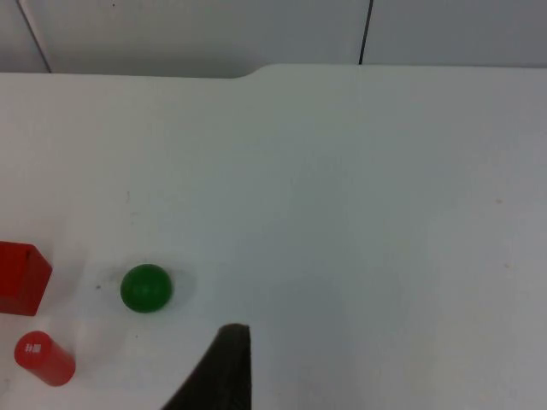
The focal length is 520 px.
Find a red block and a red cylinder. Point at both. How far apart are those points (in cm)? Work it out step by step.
Red block: pixel (26, 272), depth ≈ 45.5 cm
Red cylinder: pixel (38, 354), depth ≈ 39.9 cm
Offset across the image ≈ 6.7 cm
Depth offset = 45.5 - 39.9 = 5.6 cm
Straight-line distance = √(offset across the image² + depth offset²) = √(6.7² + 5.6²) = 8.7 cm
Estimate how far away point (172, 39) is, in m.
0.646
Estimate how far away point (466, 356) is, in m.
0.464
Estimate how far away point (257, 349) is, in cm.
46.5
